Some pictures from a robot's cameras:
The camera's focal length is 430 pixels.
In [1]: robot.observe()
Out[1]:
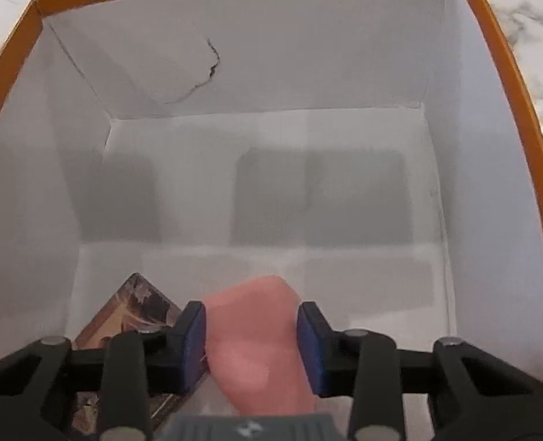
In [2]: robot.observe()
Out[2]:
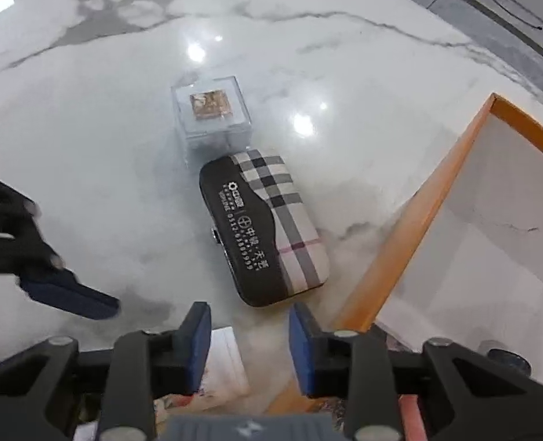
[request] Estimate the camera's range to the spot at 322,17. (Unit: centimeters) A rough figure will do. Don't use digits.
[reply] forty-one centimetres
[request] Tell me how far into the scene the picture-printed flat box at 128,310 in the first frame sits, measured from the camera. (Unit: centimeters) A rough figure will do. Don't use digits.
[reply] twenty centimetres
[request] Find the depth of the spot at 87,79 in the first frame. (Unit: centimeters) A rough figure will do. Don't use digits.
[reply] twenty-four centimetres
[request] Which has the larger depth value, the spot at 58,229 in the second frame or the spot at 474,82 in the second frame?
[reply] the spot at 474,82 in the second frame
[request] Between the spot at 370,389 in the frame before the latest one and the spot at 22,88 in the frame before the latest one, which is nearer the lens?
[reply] the spot at 370,389 in the frame before the latest one
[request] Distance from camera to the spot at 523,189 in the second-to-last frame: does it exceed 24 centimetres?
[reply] nope
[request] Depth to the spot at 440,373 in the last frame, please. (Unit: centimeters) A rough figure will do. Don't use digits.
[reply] eight centimetres
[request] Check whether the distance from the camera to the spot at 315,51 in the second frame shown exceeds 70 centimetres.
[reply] nope
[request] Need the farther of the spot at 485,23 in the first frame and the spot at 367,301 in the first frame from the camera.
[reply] the spot at 367,301 in the first frame
